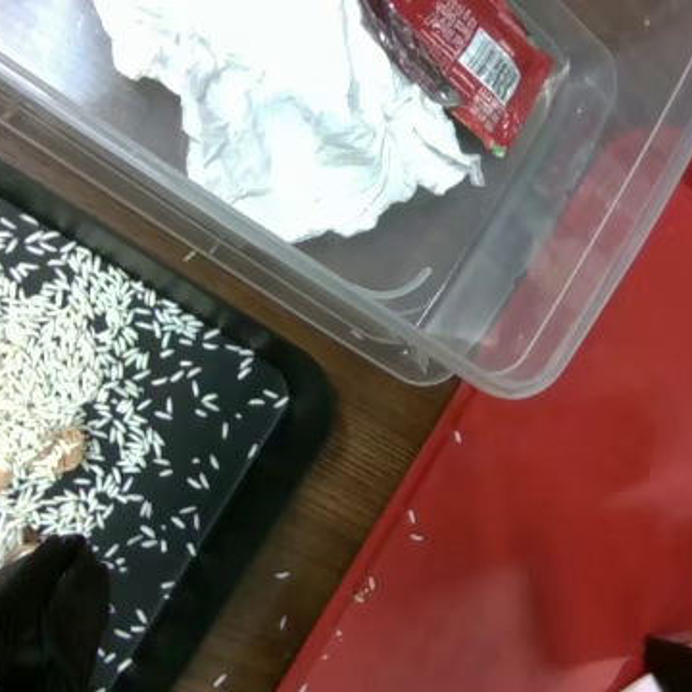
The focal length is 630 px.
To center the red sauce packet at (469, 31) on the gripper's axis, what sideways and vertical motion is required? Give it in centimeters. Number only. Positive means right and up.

[+2.8, +7.7]

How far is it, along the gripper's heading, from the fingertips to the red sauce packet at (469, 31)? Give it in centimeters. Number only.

22.5

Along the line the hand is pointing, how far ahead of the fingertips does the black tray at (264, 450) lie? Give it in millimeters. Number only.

148

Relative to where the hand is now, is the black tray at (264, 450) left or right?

left

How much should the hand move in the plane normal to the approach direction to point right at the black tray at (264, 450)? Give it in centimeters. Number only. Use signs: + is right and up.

[-5.9, -8.3]

